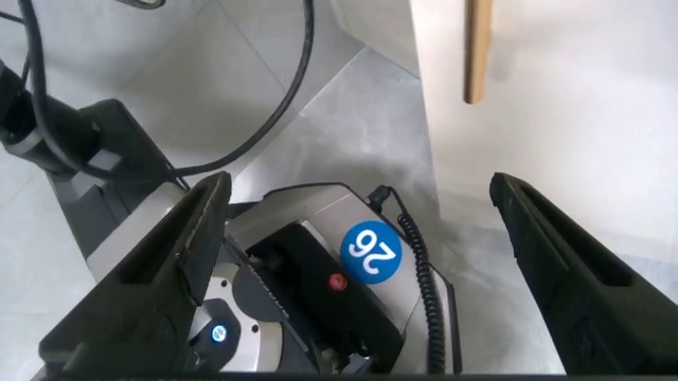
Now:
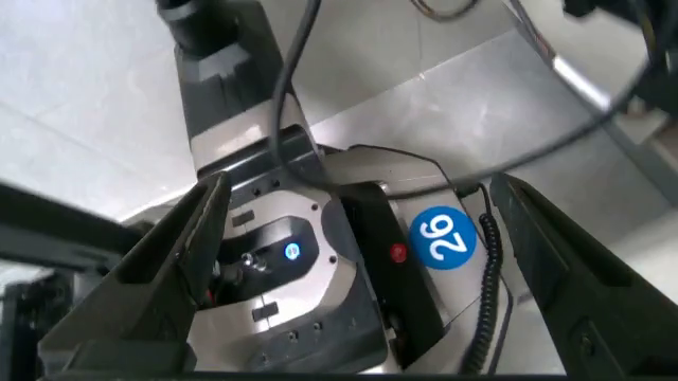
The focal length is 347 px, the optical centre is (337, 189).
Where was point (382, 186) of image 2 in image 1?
[303, 223]
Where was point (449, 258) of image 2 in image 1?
[383, 269]
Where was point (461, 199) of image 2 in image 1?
[376, 209]
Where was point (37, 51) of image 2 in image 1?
out of view
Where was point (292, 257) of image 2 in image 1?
[221, 338]
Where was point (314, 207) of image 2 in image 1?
[223, 284]
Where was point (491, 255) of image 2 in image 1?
[416, 252]
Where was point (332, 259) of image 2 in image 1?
[254, 329]
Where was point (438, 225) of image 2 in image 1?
[363, 242]
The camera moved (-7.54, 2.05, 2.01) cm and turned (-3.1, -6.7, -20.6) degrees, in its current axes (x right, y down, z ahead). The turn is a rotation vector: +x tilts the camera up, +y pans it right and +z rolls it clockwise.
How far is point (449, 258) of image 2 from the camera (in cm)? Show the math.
Match in image 1: (383, 269)
Lens distortion: small
With the camera's turn undone = (383, 269) rotated by (3.1, 6.7, 20.6) degrees = (395, 269)
Shift in x = 395 - 449 = -54 px
Pixels from centre = 395 - 337 = 58 px
Depth = (focal length * move right - pixels from centre * move ahead) / shift = (347 * (-7.54) - 58 * 2.01) / (-54) = (-2616.38 - 116.58) / (-54) = -2732.96 / (-54) = 50.6 cm
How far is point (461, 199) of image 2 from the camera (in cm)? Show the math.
Match in image 1: (376, 209)
Lens distortion: small
With the camera's turn undone = (376, 209) rotated by (3.1, 6.7, 20.6) degrees = (410, 211)
Shift in x = 410 - 461 = -51 px
Pixels from centre = 410 - 337 = 73 px
Depth = (focal length * move right - pixels from centre * move ahead) / shift = (347 * (-7.54) - 73 * 2.01) / (-51) = (-2616.38 - 146.73) / (-51) = -2763.11 / (-51) = 54.2 cm
